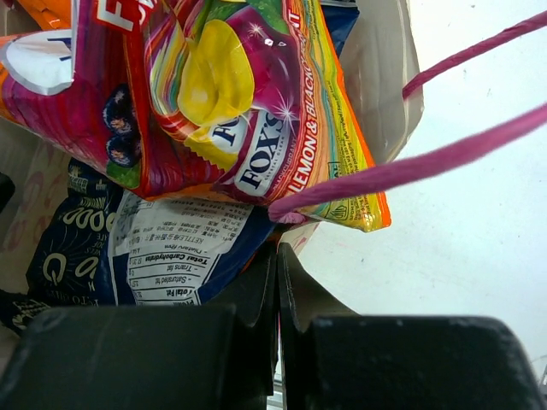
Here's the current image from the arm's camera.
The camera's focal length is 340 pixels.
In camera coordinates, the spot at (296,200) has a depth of 0.09 m.
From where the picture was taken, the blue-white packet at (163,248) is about 0.12 m away.
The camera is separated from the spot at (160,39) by 0.09 m.
